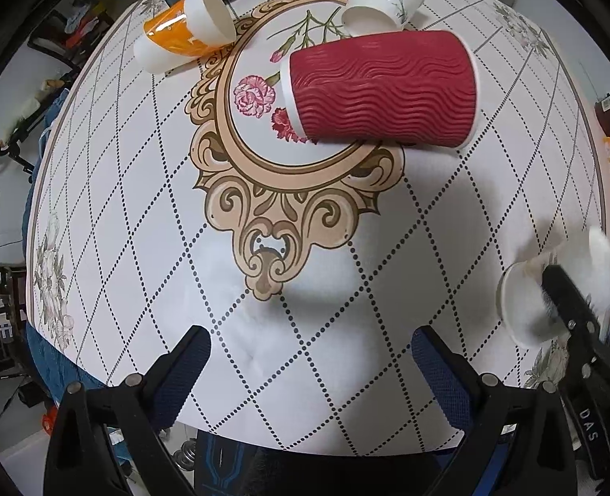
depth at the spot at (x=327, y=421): 16.0 centimetres.
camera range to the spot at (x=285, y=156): 17.1 centimetres.
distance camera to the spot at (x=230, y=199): 17.4 centimetres.
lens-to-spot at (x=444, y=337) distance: 15.6 centimetres.
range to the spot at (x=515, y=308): 14.9 centimetres.
